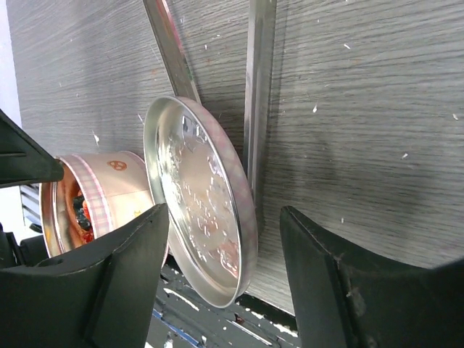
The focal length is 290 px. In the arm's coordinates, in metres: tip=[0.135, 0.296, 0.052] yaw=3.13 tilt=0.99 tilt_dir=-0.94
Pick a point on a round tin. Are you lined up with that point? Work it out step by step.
Round tin: pixel (192, 161)
Where the gripper would land, going straight down: (270, 198)
Offset right in the image ≈ -0.051 m
Offset up in the image ≈ 0.021 m
Image right, in the arm's axes = (cos(yaw), sin(yaw)) = (cos(3.13), sin(3.13)) = (-1.000, 0.012)
Image up, in the arm's axes = (-sin(yaw), cos(yaw)) = (-0.012, -1.000)
Move = offset right × image right + offset up × image up = -0.051 × (-1.000, 0.012) + 0.021 × (-0.012, -1.000) = (0.051, -0.022) m
Target = tip + move = (0.135, 0.296) + (0.051, -0.022) = (0.186, 0.274) m
Length of the move = √(0.051² + (-0.022)²) = 0.056 m
Lined up (within 0.02 m)? 0.056 ≥ 0.02, so no
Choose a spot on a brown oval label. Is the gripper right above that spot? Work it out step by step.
Brown oval label: pixel (118, 166)
Where the gripper would land, going straight down: (270, 198)
Offset right in the image ≈ -0.138 m
Offset up in the image ≈ 0.013 m
Image right, in the arm's axes = (cos(yaw), sin(yaw)) = (cos(3.13), sin(3.13)) = (-1.000, 0.012)
Image up, in the arm's axes = (-sin(yaw), cos(yaw)) = (-0.012, -1.000)
Move = offset right × image right + offset up × image up = -0.138 × (-1.000, 0.012) + 0.013 × (-0.012, -1.000) = (0.138, -0.015) m
Target = tip + move = (0.135, 0.296) + (0.138, -0.015) = (0.273, 0.281) m
Length of the move = √(0.138² + (-0.015)²) = 0.139 m
Lined up (within 0.02 m)? 0.139 ≥ 0.02, so no
